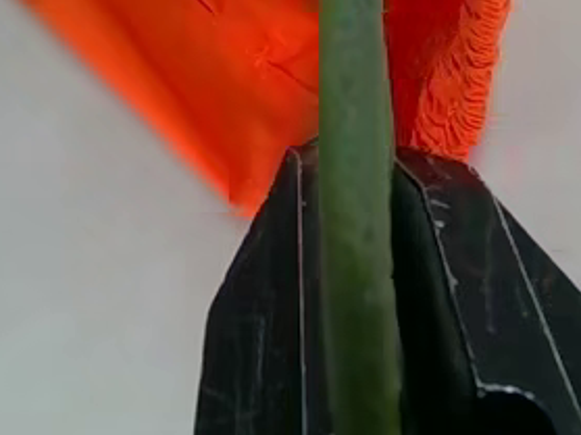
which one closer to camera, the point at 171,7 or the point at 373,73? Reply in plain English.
Comparing how far the point at 171,7 and the point at 373,73 are from the camera, the nearer is the point at 373,73.
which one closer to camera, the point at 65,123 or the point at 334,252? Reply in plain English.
Comparing how far the point at 65,123 and the point at 334,252 are from the camera, the nearer is the point at 334,252.
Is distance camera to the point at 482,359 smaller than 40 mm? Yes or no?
no
